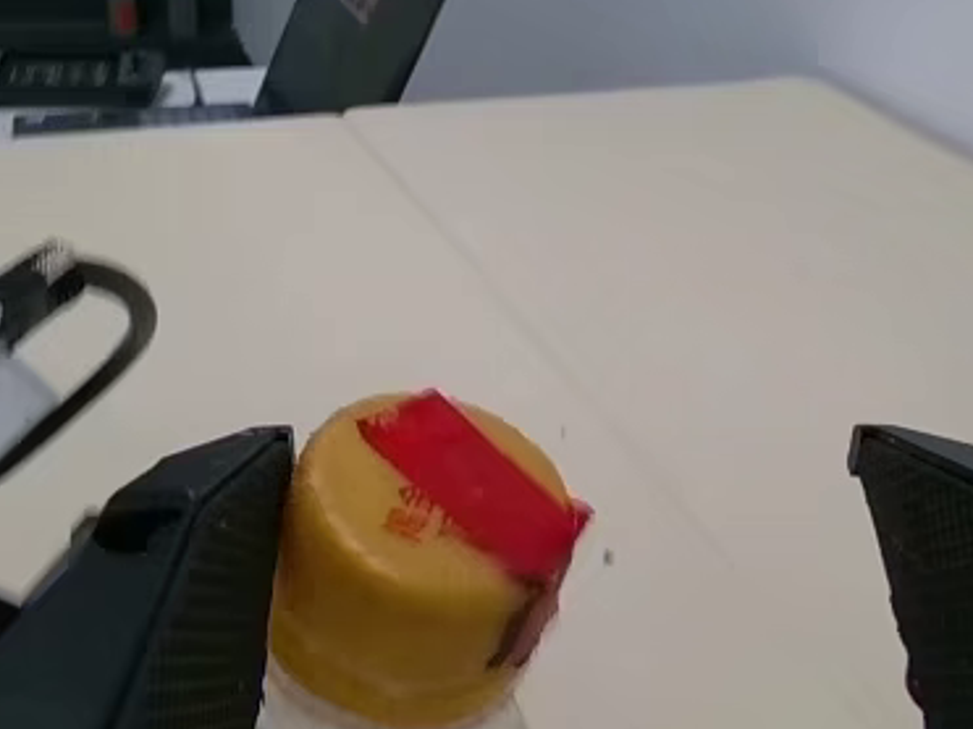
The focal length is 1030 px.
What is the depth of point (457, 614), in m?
0.092
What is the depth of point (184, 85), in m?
1.104
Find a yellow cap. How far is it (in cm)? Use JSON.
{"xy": [397, 622], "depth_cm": 9.2}
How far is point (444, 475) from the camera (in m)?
0.101
